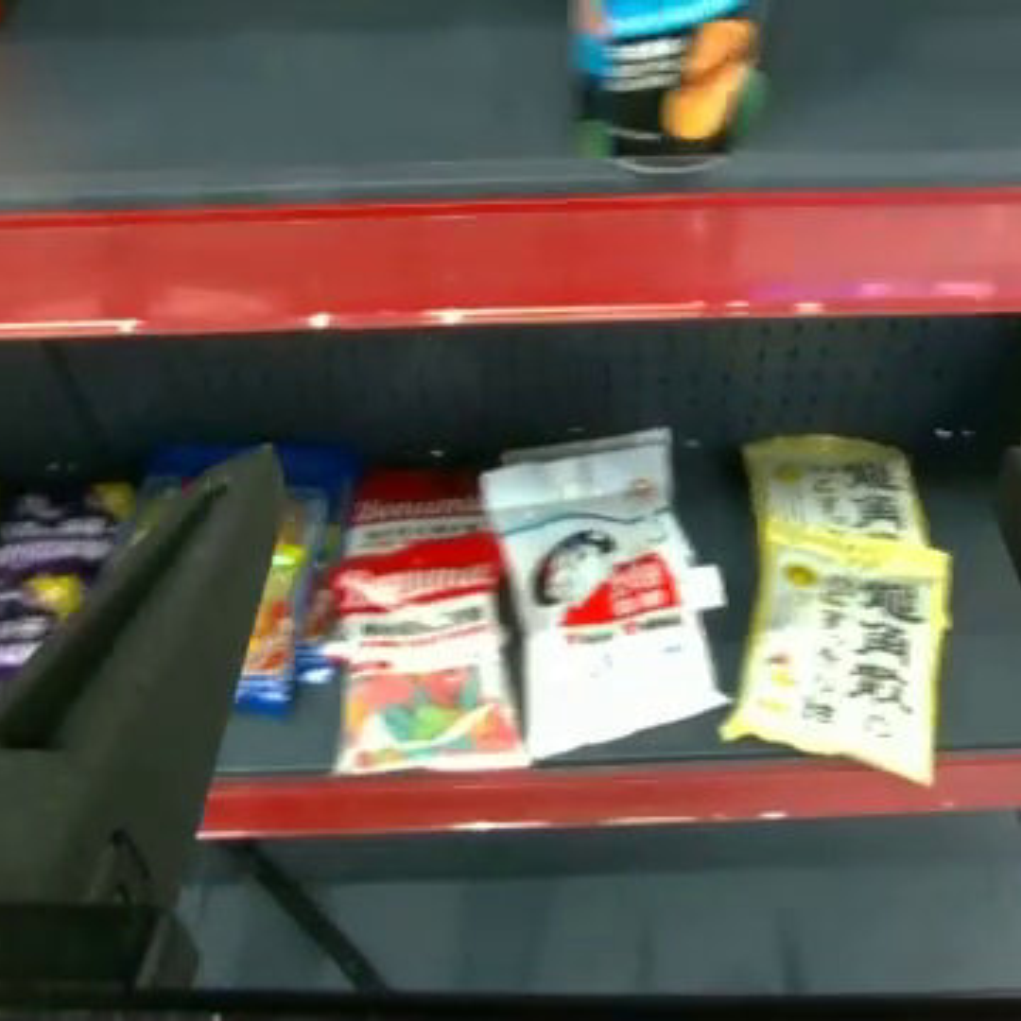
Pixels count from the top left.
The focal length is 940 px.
Would you mind estimating how wide the yellow packet @ (855,594) is in m?
0.125 metres
What depth would a depth sensor at the camera report for the yellow packet @ (855,594) in m?
0.673 metres
